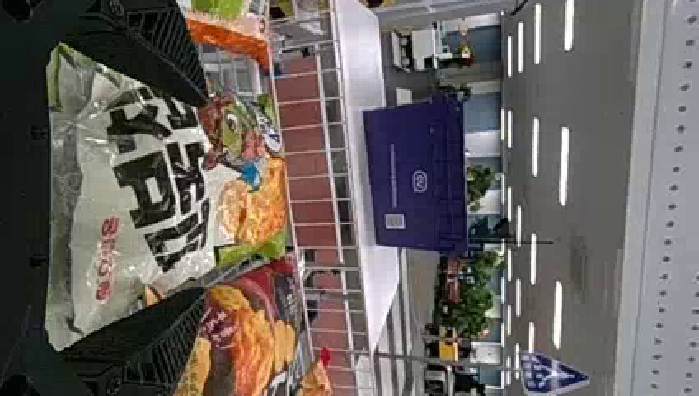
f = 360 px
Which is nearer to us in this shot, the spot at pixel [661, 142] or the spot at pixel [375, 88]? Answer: the spot at pixel [661, 142]
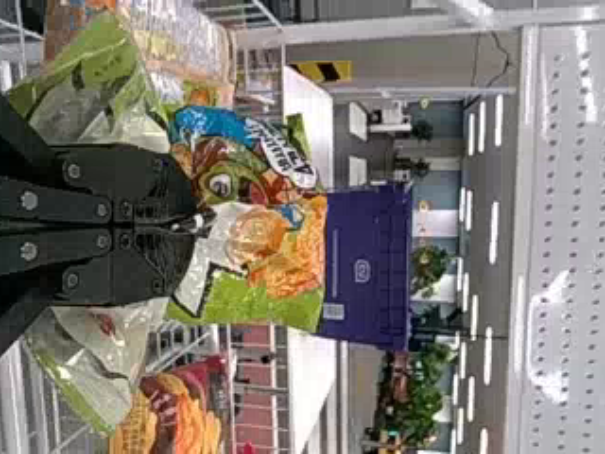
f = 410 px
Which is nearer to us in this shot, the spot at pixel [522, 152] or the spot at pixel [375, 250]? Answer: the spot at pixel [522, 152]
